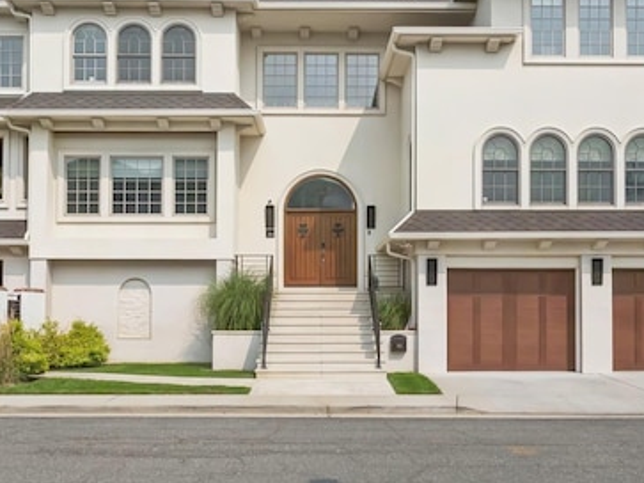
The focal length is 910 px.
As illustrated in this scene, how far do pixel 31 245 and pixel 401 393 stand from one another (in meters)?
10.2

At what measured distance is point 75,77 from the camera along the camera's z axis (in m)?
22.0

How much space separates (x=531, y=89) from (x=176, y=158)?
8542mm

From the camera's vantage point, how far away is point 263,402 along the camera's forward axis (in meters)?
14.8

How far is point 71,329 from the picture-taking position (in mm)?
21039

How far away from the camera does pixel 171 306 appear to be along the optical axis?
2206cm

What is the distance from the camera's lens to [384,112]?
920 inches

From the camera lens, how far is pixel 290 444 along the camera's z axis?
11070mm

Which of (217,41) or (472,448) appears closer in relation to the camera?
(472,448)

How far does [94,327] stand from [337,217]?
6646 mm

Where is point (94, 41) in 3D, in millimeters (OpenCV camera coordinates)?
(-5555, -4881, 22050)

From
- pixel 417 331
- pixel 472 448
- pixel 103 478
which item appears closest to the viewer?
pixel 103 478

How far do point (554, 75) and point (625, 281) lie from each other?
15.8 feet

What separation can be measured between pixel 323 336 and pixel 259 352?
59.8 inches

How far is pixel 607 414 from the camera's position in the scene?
47.1 feet

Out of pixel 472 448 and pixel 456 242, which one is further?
pixel 456 242

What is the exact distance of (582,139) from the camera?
67.1ft

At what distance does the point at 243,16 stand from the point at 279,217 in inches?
200

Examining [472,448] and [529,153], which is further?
[529,153]

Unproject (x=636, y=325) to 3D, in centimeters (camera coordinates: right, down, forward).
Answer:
(684, 183, 2010)

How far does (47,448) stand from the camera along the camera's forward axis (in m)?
10.7

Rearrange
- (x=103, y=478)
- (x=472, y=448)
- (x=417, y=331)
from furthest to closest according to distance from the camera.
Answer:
(x=417, y=331) → (x=472, y=448) → (x=103, y=478)

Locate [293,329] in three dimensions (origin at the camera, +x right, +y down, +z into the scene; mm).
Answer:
(-644, 1978, 20559)
